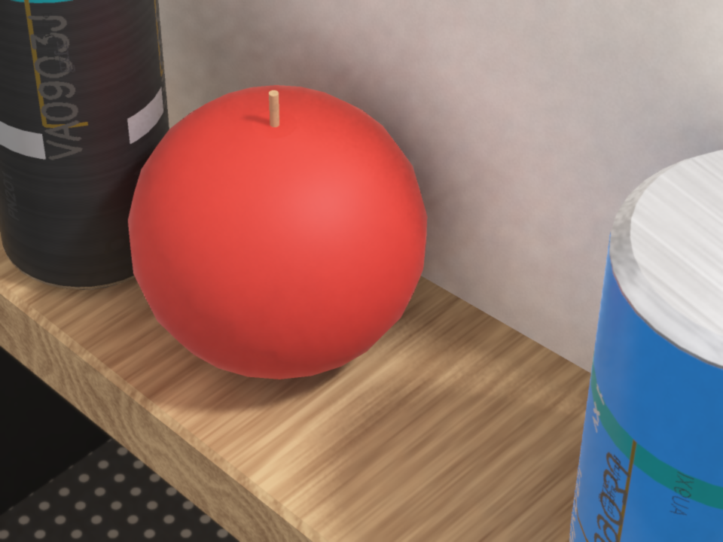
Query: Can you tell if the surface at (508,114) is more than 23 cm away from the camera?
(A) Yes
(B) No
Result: (A) Yes
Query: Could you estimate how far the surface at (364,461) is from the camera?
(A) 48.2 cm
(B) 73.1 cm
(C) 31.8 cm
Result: (A) 48.2 cm
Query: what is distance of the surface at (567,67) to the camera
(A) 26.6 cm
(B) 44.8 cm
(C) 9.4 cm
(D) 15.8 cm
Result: (B) 44.8 cm
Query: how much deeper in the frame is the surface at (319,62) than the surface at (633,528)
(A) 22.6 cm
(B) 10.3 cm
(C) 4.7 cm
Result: (B) 10.3 cm
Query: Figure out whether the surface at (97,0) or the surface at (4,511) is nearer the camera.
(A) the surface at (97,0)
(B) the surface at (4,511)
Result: (A) the surface at (97,0)
